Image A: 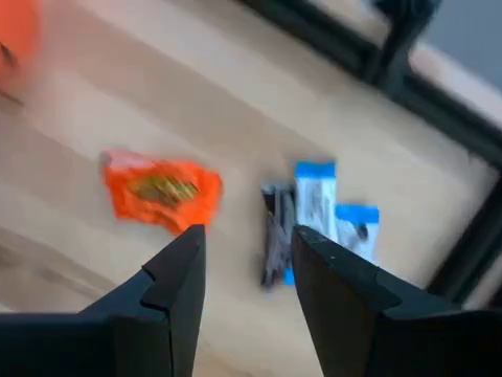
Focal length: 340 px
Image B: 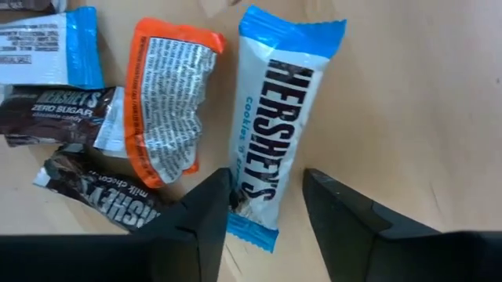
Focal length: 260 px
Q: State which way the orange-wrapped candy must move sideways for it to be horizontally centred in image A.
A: Right
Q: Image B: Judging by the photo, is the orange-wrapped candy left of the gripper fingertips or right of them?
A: Left
